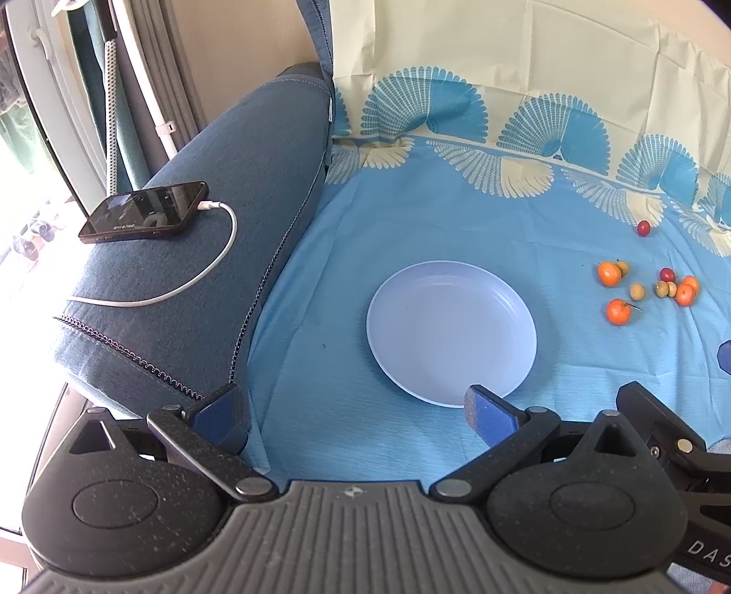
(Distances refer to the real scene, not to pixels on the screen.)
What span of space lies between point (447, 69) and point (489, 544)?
2.262ft

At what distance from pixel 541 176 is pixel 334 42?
1.589ft

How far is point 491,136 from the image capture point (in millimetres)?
586

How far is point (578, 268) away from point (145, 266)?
0.550m

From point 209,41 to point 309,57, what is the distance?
0.303 m

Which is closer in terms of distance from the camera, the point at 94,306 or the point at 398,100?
the point at 94,306

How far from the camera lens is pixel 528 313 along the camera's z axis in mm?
365

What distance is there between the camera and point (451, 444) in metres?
0.305

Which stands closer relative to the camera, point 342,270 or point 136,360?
point 136,360

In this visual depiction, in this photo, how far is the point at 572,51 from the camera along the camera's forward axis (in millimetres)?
418

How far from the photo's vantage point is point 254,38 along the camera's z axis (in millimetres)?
655

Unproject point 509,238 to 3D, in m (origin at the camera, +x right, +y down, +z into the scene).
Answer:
(0.232, -0.102, 0.473)

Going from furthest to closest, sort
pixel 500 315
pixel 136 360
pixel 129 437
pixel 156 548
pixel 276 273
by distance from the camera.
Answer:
pixel 276 273 → pixel 500 315 → pixel 136 360 → pixel 129 437 → pixel 156 548

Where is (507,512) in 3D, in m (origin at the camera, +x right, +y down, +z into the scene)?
(0.028, 0.038, 0.050)

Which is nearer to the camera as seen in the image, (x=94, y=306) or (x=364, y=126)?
(x=94, y=306)

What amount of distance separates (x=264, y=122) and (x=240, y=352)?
344 mm

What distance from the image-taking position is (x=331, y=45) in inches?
21.11

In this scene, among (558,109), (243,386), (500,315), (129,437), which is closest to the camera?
(129,437)

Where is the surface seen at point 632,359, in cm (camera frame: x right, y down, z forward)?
(36.0, 7.0, 33.1)

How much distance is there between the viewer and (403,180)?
0.554m

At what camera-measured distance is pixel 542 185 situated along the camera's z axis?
548 millimetres

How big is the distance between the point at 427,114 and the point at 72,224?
41.15 inches

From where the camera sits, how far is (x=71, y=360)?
0.656 feet
